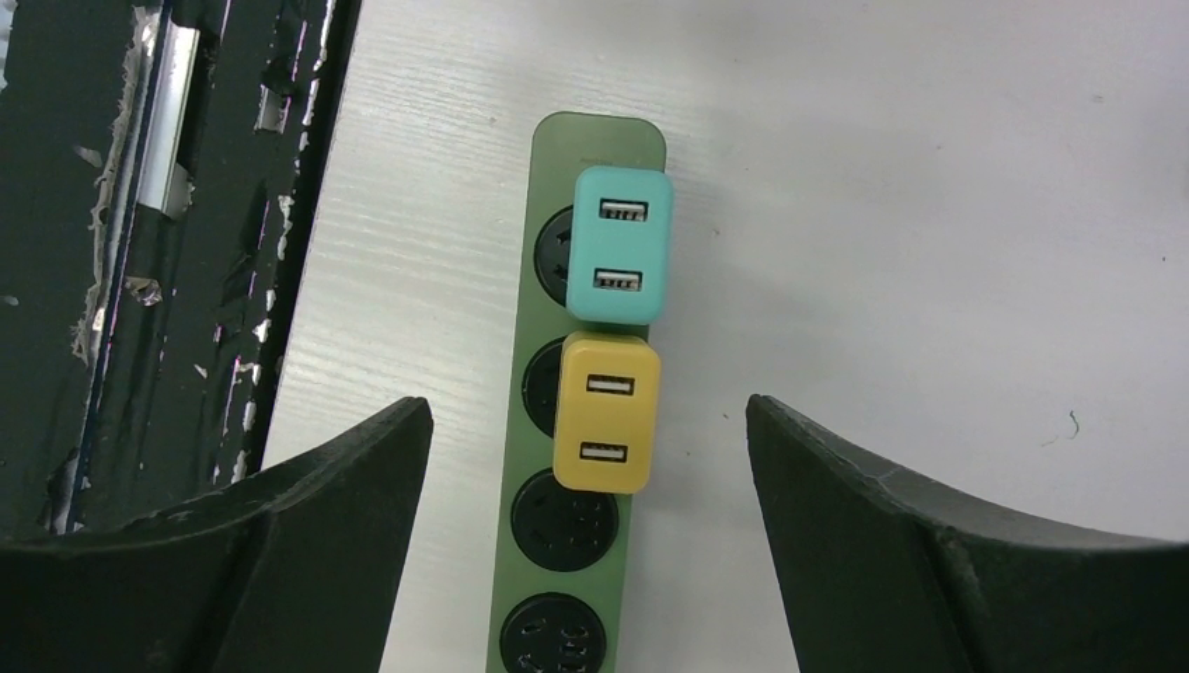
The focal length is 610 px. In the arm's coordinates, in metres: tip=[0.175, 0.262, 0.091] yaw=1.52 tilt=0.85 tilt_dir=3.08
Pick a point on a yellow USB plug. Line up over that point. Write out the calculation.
Yellow USB plug: at (609, 389)
Where the gripper would land: (584, 402)
Error right in the image ≈ 0.007 m
Error up in the image ≈ 0.003 m
Image right, in the arm's axes = (cos(yaw), sin(yaw)) = (cos(1.52), sin(1.52)) = (0.051, 0.999)
Image up, in the arm's axes = (-sin(yaw), cos(yaw)) = (-0.999, 0.051)
Move = error right * image right + error up * image up = 0.007 * (0.051, 0.999) + 0.003 * (-0.999, 0.051) = (-0.003, 0.007) m
New position = tip + move = (0.175, 0.262) + (-0.003, 0.007) = (0.172, 0.269) m
Length of the move = sqrt((-0.003)^2 + 0.007^2) = 0.008 m
Already lined up (within 0.02 m)? 0.008 < 0.02, so yes
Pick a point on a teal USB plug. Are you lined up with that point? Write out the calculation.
Teal USB plug: at (621, 230)
Where the gripper would land: (584, 402)
Error right in the image ≈ 0.010 m
Error up in the image ≈ 0.045 m
Image right, in the arm's axes = (cos(yaw), sin(yaw)) = (cos(1.52), sin(1.52)) = (0.051, 0.999)
Image up, in the arm's axes = (-sin(yaw), cos(yaw)) = (-0.999, 0.051)
Move = error right * image right + error up * image up = 0.010 * (0.051, 0.999) + 0.045 * (-0.999, 0.051) = (-0.044, 0.012) m
New position = tip + move = (0.175, 0.262) + (-0.044, 0.012) = (0.131, 0.274) m
Length of the move = sqrt((-0.044)^2 + 0.012^2) = 0.046 m
Lined up (within 0.02 m)? 0.046 >= 0.02, so no
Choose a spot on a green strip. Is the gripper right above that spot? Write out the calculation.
Green strip: at (579, 140)
Where the gripper would land: (584, 402)
Error right in the image ≈ -0.001 m
Error up in the image ≈ 0.081 m
Image right, in the arm's axes = (cos(yaw), sin(yaw)) = (cos(1.52), sin(1.52)) = (0.051, 0.999)
Image up, in the arm's axes = (-sin(yaw), cos(yaw)) = (-0.999, 0.051)
Move = error right * image right + error up * image up = -0.001 * (0.051, 0.999) + 0.081 * (-0.999, 0.051) = (-0.081, 0.003) m
New position = tip + move = (0.175, 0.262) + (-0.081, 0.003) = (0.094, 0.265) m
Length of the move = sqrt((-0.081)^2 + 0.003^2) = 0.081 m
Lined up (within 0.02 m)? 0.081 >= 0.02, so no
